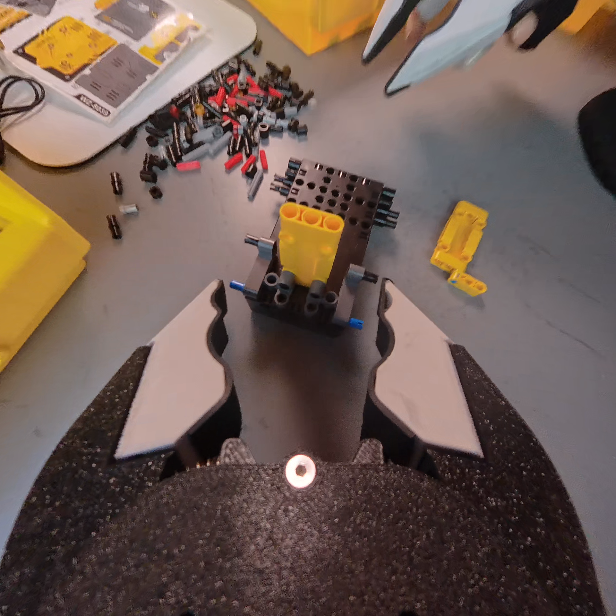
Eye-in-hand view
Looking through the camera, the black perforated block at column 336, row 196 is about 17.0 centimetres away.
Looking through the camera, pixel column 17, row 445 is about 13.3 centimetres away.
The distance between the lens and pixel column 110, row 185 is 18.1 centimetres.
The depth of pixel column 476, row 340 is 16.8 centimetres.
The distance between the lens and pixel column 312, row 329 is 15.7 centimetres.
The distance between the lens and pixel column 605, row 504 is 14.5 centimetres.
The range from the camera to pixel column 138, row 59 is 20.5 centimetres.
